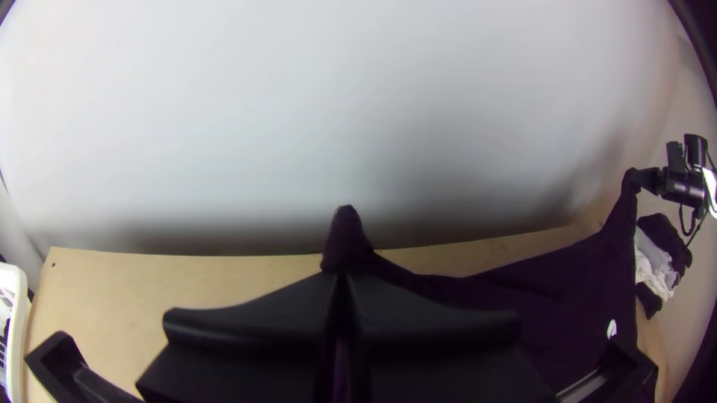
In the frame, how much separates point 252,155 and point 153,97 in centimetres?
13.6

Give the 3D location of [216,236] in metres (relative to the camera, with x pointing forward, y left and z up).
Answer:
(0.348, 0.183, -0.045)

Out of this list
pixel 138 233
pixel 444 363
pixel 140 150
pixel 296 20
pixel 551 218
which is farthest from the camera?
pixel 551 218

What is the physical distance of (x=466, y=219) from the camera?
42.4cm

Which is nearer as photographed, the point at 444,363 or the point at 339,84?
the point at 444,363

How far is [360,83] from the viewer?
240 mm

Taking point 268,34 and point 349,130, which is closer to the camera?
point 268,34

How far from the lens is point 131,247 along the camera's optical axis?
33.5 centimetres

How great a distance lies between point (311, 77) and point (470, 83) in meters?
0.186

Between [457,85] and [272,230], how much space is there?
0.310 m

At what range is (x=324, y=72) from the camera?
0.226 m

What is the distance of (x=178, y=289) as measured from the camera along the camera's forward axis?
0.192 m

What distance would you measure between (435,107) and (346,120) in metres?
0.106

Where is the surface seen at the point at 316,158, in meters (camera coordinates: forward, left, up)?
(0.293, 0.028, 0.056)

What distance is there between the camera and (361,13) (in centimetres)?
18.9

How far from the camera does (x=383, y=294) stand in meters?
0.068

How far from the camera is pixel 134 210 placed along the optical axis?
11.38 inches

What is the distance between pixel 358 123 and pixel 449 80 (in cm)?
11.7

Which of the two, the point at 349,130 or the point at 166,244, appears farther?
the point at 166,244

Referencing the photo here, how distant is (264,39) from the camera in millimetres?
194

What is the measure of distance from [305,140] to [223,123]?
9.2 centimetres

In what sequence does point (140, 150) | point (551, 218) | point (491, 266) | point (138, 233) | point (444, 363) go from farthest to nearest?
point (551, 218), point (138, 233), point (491, 266), point (140, 150), point (444, 363)

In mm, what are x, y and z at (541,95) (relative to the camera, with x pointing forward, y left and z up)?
(271, -302, 168)
